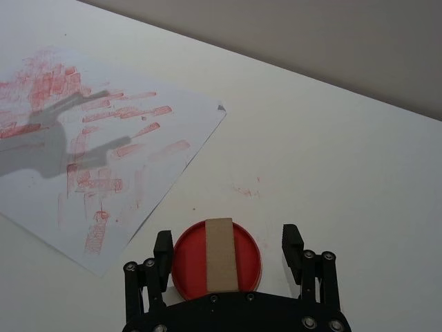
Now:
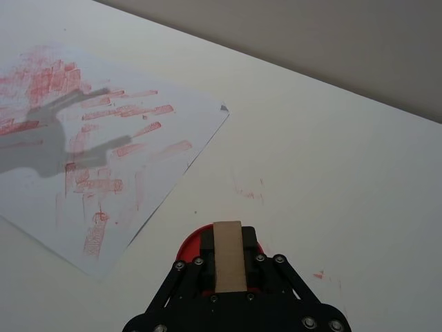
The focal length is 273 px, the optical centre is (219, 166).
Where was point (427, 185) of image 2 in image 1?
[422, 179]
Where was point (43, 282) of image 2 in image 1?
[47, 279]
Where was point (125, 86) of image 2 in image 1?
[124, 88]
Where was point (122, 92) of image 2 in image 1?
[121, 94]
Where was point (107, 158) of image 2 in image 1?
[107, 158]
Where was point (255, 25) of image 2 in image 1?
[250, 27]
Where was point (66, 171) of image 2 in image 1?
[68, 171]
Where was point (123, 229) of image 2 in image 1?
[124, 226]
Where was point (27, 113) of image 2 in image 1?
[29, 116]
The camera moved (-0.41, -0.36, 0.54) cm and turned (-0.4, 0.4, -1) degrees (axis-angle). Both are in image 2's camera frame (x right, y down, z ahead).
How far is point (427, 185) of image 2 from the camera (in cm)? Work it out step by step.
In image 1: (422, 179)
Lens distortion: small
Without the rotation = (422, 179) rotated by (0.4, -0.4, 1) degrees = (419, 181)
Disparity in x = 419 - 427 = -8 px, too small to triangulate
Depth by eye ≈ 24.6 cm
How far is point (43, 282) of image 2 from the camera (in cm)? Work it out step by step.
In image 1: (47, 279)
Lens distortion: small
Without the rotation = (47, 279) rotated by (0.4, -0.4, 1) degrees = (43, 274)
Disparity in y = 274 - 282 = -8 px, too small to triangulate
Depth by eye ≈ 19.4 cm
